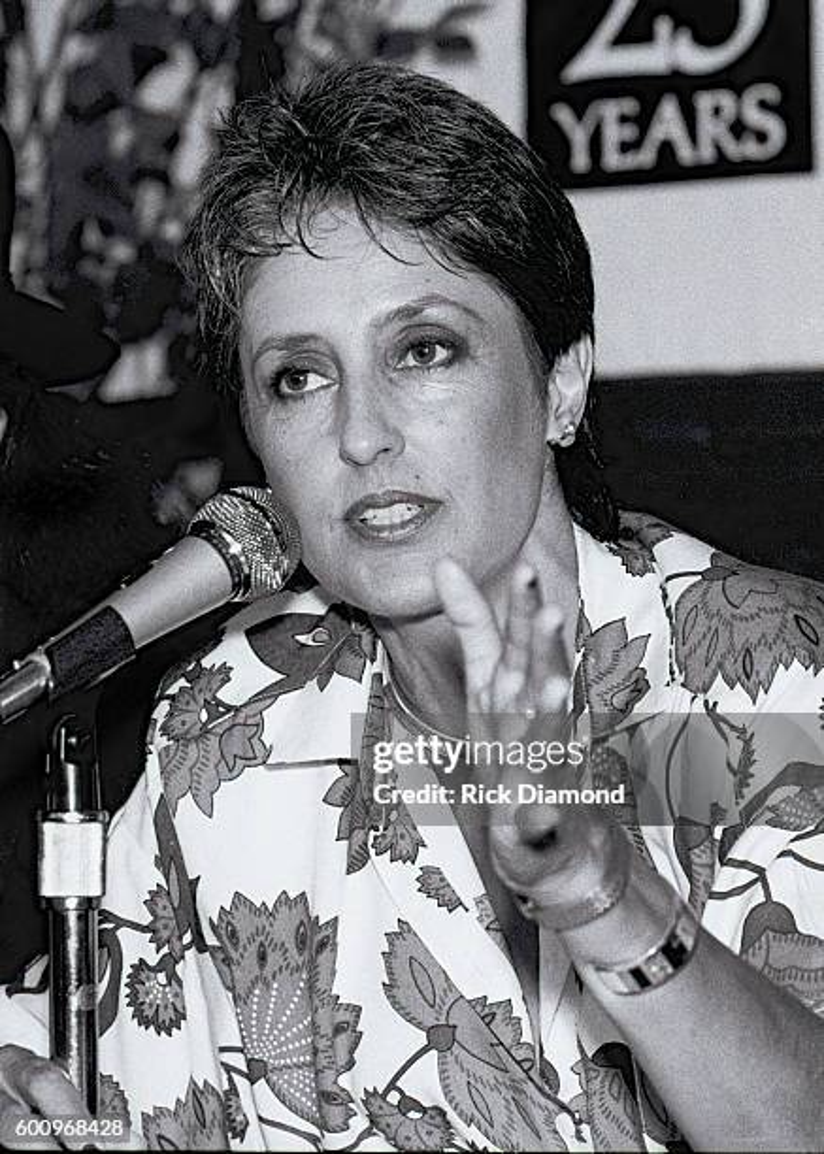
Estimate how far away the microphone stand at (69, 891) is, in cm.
223.1
